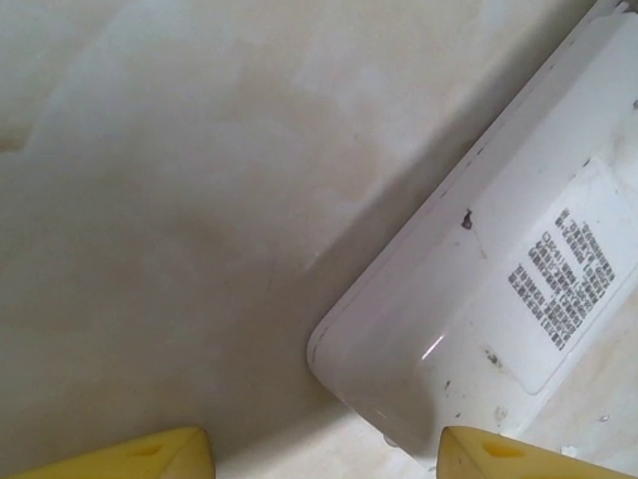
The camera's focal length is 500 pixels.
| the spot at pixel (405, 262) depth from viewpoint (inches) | 3.5 |
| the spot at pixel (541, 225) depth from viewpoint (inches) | 3.7 |
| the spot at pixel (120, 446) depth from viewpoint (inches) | 3.0 |
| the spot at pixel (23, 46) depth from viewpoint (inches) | 2.7 |
